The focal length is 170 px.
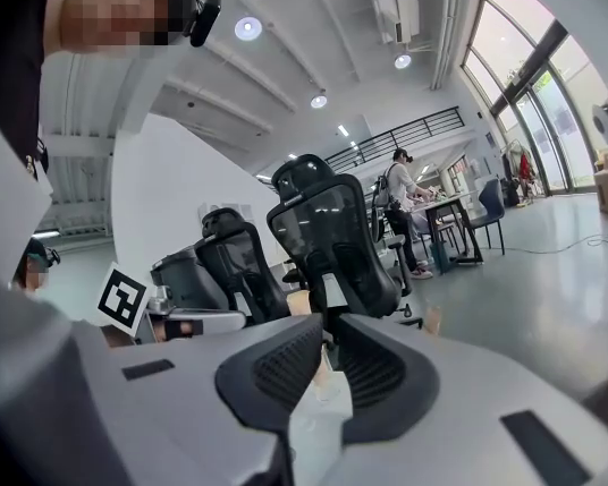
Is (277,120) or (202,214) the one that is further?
(277,120)

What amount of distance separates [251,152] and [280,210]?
721.6cm

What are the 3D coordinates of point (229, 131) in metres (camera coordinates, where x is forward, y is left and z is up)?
(5.542, 2.896, 4.066)

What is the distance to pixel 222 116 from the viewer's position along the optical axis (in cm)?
479.6

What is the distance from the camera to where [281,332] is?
0.261 ft

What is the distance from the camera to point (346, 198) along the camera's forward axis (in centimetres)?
63.3

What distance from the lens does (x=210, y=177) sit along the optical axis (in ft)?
9.89

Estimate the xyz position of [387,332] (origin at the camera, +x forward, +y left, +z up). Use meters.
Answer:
(0.070, -0.038, -0.043)

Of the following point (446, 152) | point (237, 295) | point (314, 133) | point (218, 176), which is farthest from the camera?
point (314, 133)

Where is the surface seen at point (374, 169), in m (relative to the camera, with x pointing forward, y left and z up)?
(4.952, -2.266, 2.413)

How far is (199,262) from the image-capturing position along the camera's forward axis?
3.935 feet

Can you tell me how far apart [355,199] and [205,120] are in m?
6.65

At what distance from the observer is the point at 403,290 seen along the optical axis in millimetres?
810

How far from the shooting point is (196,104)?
3991 mm

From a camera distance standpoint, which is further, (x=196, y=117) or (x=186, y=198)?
(x=196, y=117)

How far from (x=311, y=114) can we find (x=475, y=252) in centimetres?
643.3

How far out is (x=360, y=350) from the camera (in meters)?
0.08

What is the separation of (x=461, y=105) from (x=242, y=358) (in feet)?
22.65

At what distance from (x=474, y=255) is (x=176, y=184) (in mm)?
4101

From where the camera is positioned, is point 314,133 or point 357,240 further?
point 314,133

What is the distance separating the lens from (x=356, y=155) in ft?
17.38

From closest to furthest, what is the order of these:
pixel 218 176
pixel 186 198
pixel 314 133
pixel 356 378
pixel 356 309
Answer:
pixel 356 378 → pixel 356 309 → pixel 186 198 → pixel 218 176 → pixel 314 133

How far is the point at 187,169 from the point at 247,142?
4817mm
